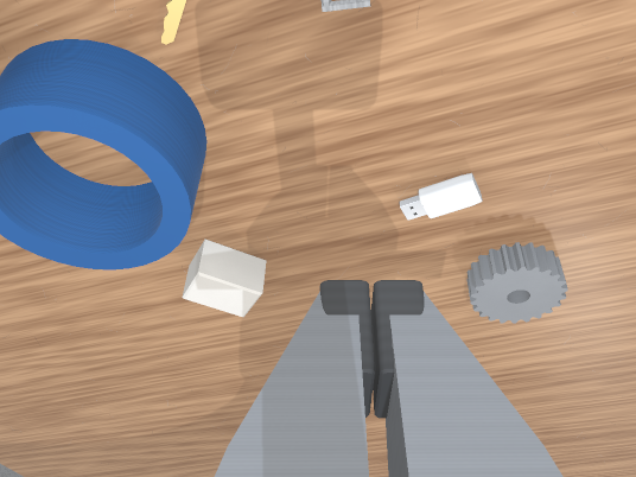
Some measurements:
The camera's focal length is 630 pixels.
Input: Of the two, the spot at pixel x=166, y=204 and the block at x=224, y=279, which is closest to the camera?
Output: The spot at pixel x=166, y=204.
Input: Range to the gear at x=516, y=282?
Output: 14.4 inches.
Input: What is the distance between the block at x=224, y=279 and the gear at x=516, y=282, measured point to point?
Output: 6.7 inches.
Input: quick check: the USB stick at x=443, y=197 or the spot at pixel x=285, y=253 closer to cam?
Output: The USB stick at x=443, y=197.
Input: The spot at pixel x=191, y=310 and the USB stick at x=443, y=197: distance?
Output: 7.6 inches.
